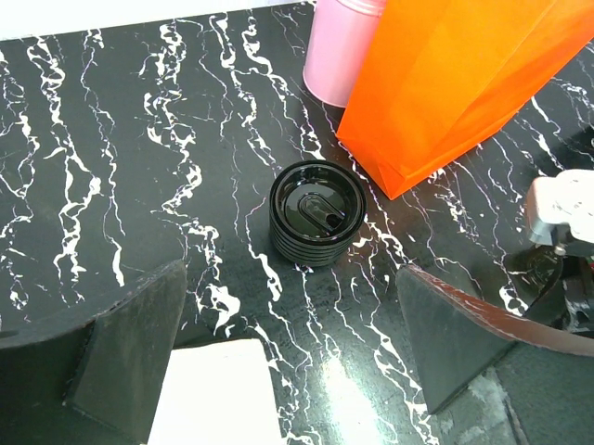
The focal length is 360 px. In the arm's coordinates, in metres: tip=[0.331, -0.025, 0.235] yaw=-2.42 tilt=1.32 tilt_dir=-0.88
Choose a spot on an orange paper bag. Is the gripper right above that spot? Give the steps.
Orange paper bag: at (452, 67)
Where the gripper would land: (267, 345)
Error right in the picture: about 0.124 m
Error up in the picture: about 0.184 m
Picture right, in the arm's axes = (cos(yaw), sin(yaw)) = (cos(-2.42), sin(-2.42)) = (-0.751, -0.661)
Picture up, in the arm's axes = (-sin(yaw), cos(yaw)) = (0.661, -0.751)
Move = error right * picture right + error up * picture up = 0.124 * (-0.751, -0.661) + 0.184 * (0.661, -0.751) = (0.029, -0.220) m
New position = tip + move = (0.331, -0.025) + (0.029, -0.220) = (0.360, -0.245) m
Length of the move = sqrt(0.029^2 + (-0.220)^2) = 0.222 m
Lined up (within 0.02 m)? 0.222 >= 0.02, so no
